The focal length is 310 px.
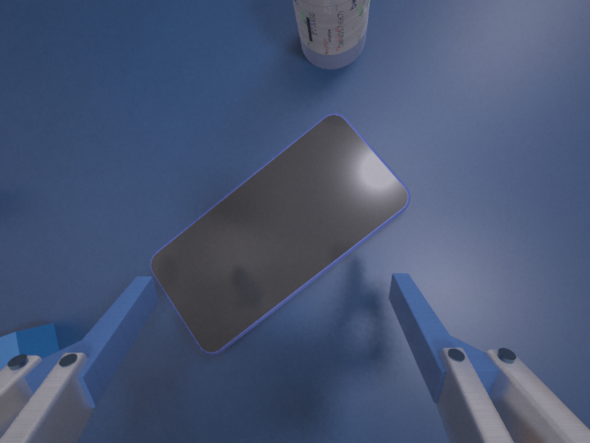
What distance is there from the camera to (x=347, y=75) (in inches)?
8.08

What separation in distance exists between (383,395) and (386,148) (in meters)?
0.148

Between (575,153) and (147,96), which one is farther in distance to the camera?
(147,96)

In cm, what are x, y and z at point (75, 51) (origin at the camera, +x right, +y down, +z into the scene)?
(-17.0, -13.2, 24.1)

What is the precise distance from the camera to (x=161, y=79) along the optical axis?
0.743 feet

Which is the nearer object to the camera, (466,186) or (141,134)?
(466,186)

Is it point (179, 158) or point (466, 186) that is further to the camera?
point (179, 158)

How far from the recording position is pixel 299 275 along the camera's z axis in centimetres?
18.7

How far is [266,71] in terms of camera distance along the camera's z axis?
214 millimetres

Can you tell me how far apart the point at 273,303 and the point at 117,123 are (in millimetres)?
174

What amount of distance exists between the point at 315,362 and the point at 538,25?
0.810ft

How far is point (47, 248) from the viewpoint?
0.225 meters

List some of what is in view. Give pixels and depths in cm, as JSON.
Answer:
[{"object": "phone", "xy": [278, 232], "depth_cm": 19.2}]

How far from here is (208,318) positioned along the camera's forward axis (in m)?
0.193

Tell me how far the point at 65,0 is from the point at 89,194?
0.162 meters

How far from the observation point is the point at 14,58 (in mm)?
249

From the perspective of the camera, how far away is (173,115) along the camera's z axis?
0.727 feet

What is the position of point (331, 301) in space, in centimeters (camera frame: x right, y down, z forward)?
(2.2, 4.9, 19.1)
